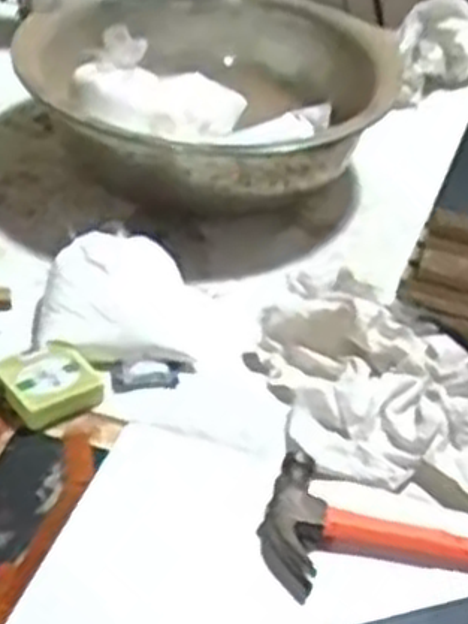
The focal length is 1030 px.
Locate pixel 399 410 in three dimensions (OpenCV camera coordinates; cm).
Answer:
(12.6, 7.5, 77.2)

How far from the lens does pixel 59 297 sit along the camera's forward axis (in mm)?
846

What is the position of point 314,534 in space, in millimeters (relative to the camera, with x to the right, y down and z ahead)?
(53, 147, 665)

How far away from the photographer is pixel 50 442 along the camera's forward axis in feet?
2.491

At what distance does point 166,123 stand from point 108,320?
291mm

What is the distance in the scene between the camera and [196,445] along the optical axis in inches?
29.62

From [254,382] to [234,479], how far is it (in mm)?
118

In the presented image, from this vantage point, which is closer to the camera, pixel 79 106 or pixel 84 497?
pixel 84 497

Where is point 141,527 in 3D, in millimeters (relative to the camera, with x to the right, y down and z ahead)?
(-64, 148, 698)

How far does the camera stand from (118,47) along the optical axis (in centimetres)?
102.3

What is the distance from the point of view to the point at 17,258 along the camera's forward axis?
914mm

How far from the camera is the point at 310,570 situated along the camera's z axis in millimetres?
635

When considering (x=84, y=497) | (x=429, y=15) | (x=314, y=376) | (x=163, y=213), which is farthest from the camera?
(x=429, y=15)

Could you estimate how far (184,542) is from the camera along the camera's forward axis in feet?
2.247

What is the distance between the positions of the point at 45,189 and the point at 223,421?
1.267 feet

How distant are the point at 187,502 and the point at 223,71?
58.5 centimetres

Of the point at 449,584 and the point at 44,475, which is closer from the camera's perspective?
the point at 449,584

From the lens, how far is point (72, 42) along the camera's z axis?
1028mm

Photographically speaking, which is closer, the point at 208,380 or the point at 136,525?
the point at 136,525

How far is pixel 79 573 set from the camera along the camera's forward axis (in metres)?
0.651

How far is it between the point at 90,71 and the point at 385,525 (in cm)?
55.3

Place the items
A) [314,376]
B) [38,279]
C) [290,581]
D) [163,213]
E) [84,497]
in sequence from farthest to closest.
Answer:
[163,213], [38,279], [314,376], [84,497], [290,581]

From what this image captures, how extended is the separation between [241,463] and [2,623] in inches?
8.05
